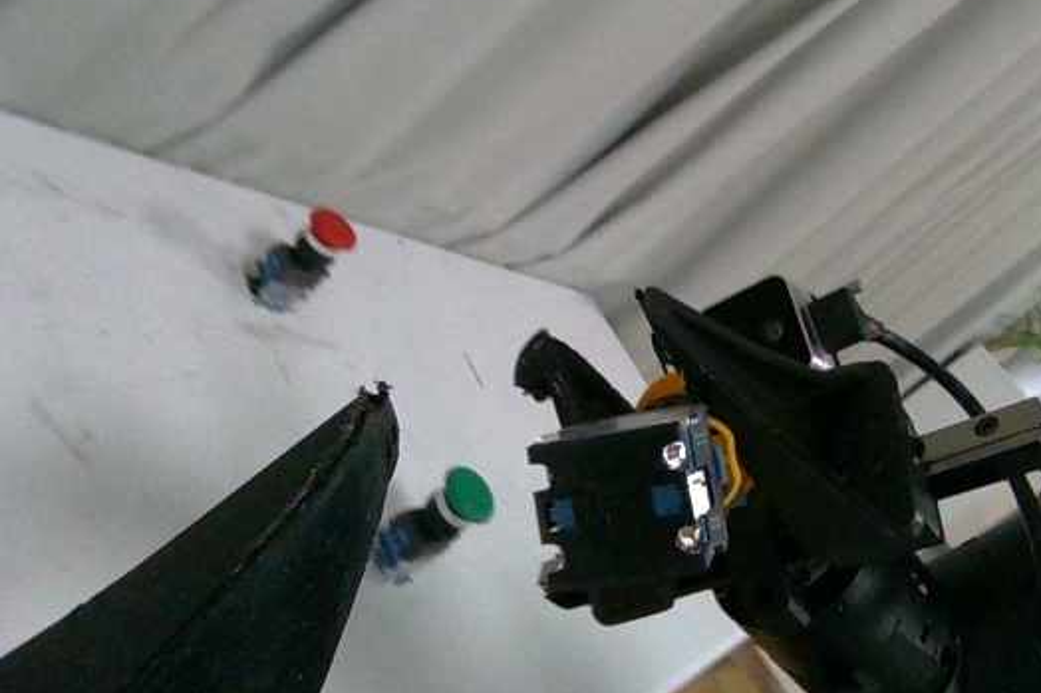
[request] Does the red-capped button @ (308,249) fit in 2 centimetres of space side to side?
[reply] no
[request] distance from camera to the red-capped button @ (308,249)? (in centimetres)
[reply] The distance from the camera to the red-capped button @ (308,249) is 54.8 centimetres.
